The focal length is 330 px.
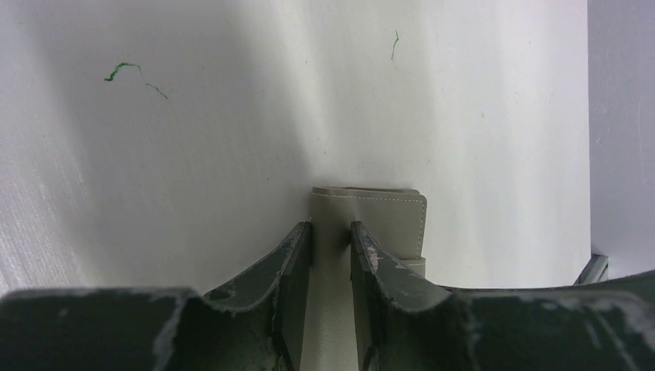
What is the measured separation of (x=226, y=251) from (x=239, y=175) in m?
0.030

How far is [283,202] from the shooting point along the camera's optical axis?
14.3 centimetres

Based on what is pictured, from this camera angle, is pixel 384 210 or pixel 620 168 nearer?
pixel 384 210

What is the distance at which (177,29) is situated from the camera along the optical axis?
11.2 centimetres

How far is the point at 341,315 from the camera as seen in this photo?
0.163m

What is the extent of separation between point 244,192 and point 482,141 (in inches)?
7.52

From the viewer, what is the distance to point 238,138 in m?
0.128

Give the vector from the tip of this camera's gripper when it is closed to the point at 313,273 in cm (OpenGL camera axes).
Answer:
(-0.7, -2.1, -0.3)

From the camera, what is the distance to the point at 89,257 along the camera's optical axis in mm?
101

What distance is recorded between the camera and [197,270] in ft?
0.399

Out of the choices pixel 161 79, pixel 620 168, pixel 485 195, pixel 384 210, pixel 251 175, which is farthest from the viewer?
pixel 620 168

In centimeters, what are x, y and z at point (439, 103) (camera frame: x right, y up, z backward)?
(6.7, 5.2, -21.1)

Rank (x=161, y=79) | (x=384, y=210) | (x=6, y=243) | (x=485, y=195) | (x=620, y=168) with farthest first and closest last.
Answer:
1. (x=620, y=168)
2. (x=485, y=195)
3. (x=384, y=210)
4. (x=161, y=79)
5. (x=6, y=243)

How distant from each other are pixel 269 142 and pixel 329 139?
0.104 feet

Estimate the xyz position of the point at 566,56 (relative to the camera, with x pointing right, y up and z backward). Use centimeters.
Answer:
(24.6, 13.8, -34.8)

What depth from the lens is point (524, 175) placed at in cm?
30.2

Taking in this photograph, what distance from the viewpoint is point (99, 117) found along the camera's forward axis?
10.0cm

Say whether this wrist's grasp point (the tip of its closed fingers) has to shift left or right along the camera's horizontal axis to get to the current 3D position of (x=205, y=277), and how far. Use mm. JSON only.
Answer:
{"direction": "left", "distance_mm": 45}

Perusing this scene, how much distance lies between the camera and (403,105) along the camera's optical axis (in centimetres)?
18.9

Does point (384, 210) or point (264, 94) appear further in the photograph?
point (384, 210)

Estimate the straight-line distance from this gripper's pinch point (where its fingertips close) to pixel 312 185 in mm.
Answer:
20

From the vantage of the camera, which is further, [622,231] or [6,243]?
[622,231]

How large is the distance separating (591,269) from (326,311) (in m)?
0.539

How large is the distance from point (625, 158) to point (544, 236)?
0.247 metres

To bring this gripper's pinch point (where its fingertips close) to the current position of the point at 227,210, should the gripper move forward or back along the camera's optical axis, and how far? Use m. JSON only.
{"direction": "back", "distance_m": 0.022}

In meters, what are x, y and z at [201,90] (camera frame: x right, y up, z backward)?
(-0.047, 0.034, -0.118)

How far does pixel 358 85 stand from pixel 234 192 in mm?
82
